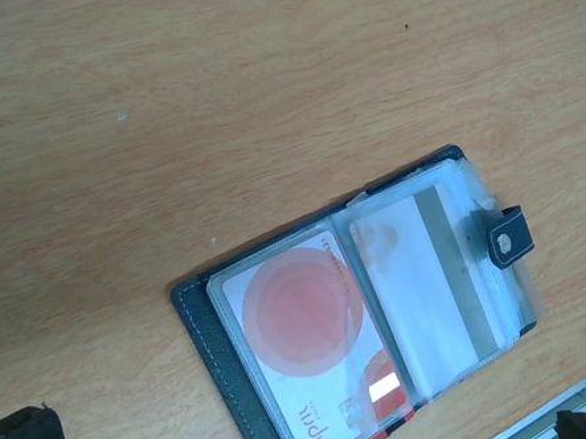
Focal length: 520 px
[request] how wide would u say the card holder at (330, 329) is
[reply] 99 millimeters
